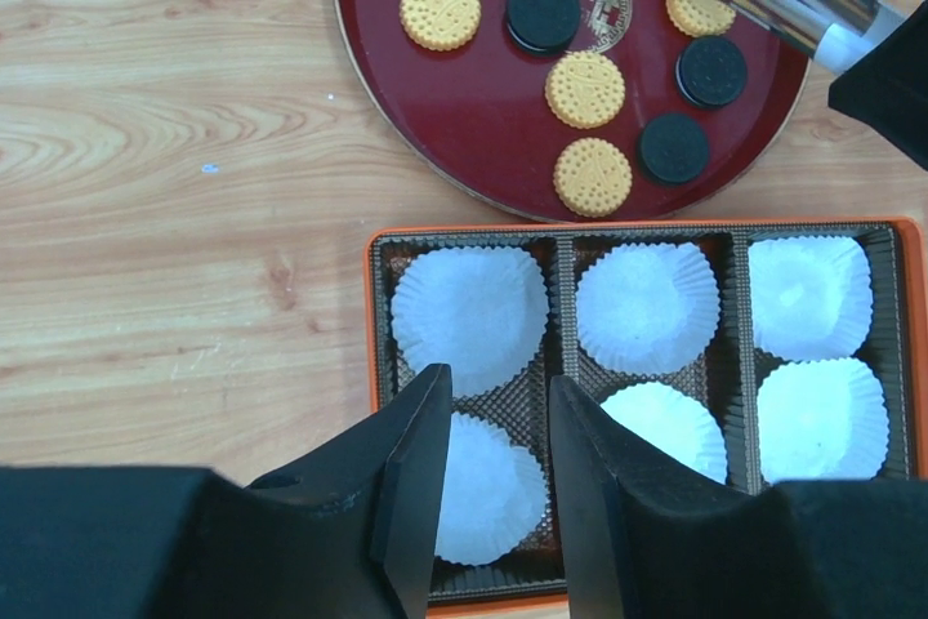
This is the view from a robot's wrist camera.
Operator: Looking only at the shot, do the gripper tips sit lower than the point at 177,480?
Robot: No.
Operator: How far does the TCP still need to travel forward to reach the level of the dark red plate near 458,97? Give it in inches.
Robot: 9.5 in in the pointing direction.
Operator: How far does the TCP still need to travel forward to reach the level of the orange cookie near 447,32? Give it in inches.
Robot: 10.3 in in the pointing direction.
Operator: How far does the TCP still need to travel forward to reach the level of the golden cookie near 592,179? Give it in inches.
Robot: 7.9 in in the pointing direction.
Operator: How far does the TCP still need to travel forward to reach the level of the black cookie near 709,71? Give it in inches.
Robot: 10.5 in in the pointing direction.
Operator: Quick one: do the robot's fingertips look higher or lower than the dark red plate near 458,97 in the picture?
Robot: The robot's fingertips are lower in the picture.
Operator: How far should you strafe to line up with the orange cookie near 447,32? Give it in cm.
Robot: My estimate is 3.6 cm left.
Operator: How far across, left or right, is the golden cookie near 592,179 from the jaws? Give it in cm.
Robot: Best guess: 5.3 cm right.
